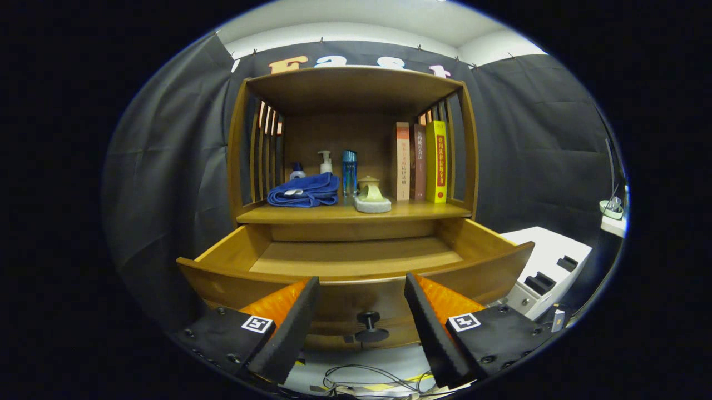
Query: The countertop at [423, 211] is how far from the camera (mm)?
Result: 386 mm
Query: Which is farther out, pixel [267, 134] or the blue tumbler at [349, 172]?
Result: the blue tumbler at [349, 172]
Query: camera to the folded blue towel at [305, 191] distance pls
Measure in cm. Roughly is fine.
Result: 45 cm
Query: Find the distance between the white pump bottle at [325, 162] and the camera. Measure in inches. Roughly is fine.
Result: 25 in
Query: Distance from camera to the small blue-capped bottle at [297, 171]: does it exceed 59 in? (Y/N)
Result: N
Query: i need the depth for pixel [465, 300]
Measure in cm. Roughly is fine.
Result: 9 cm
